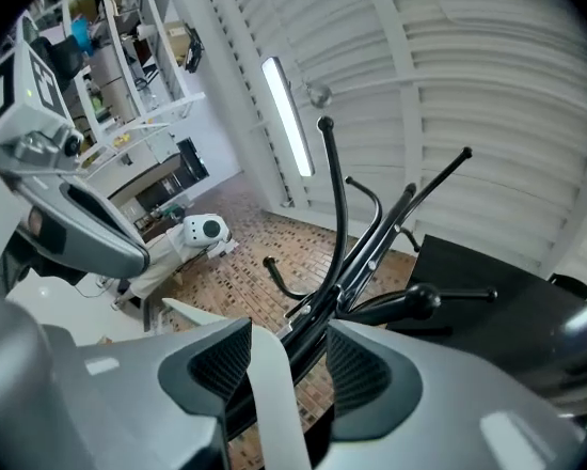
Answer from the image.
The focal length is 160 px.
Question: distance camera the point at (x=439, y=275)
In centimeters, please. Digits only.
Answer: 24.4

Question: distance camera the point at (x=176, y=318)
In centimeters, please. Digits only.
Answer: 133.3

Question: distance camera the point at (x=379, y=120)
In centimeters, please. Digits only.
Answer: 111.9

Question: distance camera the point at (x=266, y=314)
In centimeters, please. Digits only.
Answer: 116.7

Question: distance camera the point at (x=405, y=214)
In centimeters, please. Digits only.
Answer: 24.8

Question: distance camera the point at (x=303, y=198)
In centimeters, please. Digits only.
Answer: 238.5

